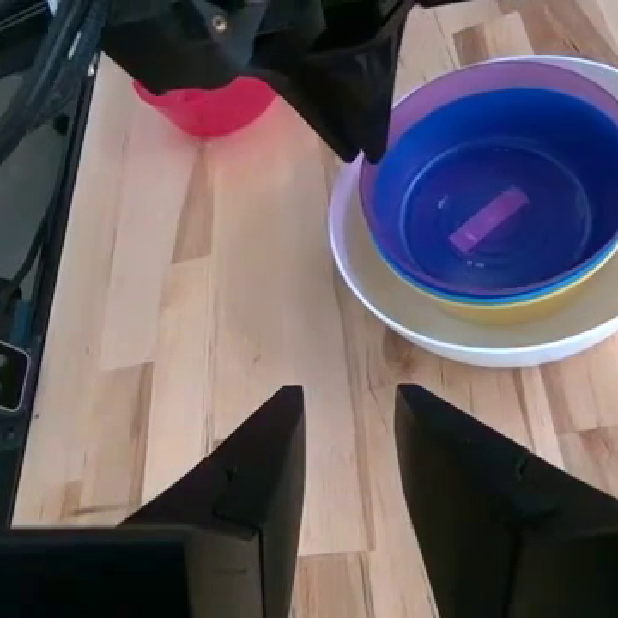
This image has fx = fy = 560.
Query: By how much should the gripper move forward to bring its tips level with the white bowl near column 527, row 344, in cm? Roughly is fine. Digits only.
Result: 11
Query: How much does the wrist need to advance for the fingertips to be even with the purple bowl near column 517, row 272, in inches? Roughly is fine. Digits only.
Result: 6
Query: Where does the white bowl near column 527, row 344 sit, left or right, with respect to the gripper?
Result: right
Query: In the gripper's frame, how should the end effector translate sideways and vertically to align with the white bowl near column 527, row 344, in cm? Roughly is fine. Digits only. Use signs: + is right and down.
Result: 8, 3
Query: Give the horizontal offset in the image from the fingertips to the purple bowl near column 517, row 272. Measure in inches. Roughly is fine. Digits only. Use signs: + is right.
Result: 3
